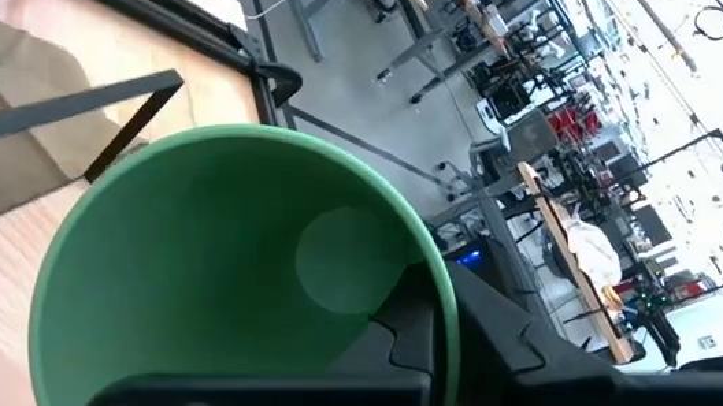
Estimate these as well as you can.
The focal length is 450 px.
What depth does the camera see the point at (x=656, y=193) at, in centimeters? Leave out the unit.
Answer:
344.4
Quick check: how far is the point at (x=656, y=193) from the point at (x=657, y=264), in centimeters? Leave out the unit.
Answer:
60.6
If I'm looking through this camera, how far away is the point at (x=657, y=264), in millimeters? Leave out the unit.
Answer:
3233
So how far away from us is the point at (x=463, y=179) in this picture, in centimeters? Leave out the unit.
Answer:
380.9
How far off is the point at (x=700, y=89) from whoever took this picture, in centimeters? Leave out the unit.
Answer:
335.5
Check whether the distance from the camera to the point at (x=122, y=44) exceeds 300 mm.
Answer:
Yep
